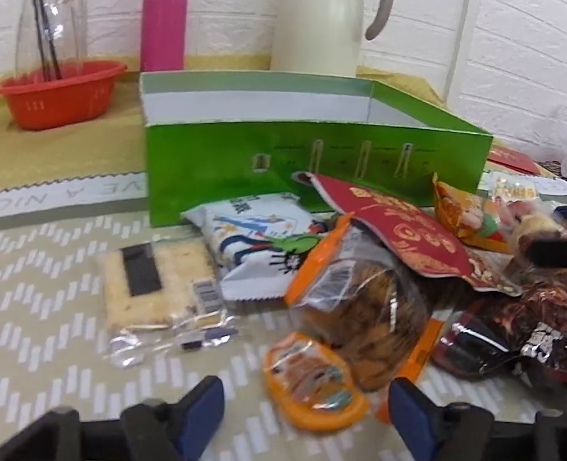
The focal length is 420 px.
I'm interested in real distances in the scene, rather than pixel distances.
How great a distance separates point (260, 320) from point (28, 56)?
47.2 centimetres

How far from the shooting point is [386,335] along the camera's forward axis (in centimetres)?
16.0

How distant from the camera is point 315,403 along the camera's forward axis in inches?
5.97

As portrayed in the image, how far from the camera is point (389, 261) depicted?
0.177 meters

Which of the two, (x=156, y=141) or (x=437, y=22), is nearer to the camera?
(x=156, y=141)

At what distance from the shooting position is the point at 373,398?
16.5cm

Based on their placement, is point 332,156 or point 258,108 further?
point 258,108

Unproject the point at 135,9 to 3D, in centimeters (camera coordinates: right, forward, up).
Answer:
(-23.0, 55.5, 34.6)

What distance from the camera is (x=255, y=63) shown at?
65.0cm

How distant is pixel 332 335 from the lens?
0.164m

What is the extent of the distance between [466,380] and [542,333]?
0.157ft

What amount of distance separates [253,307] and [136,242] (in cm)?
9.3

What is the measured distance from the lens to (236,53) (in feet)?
2.104

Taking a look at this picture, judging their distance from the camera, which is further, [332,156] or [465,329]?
[332,156]

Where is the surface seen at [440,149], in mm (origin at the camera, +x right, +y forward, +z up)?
(123, 312, 66)

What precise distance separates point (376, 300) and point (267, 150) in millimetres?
139

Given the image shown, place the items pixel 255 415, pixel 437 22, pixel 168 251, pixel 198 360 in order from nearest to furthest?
pixel 255 415 → pixel 198 360 → pixel 168 251 → pixel 437 22

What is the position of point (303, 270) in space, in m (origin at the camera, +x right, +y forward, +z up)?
(0.009, 0.177, -0.017)

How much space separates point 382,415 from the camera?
0.157 meters

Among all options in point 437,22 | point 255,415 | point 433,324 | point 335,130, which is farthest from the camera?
point 437,22

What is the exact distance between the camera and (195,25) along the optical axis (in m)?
0.598

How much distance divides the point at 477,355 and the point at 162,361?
0.147m

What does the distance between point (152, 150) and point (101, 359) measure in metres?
0.127
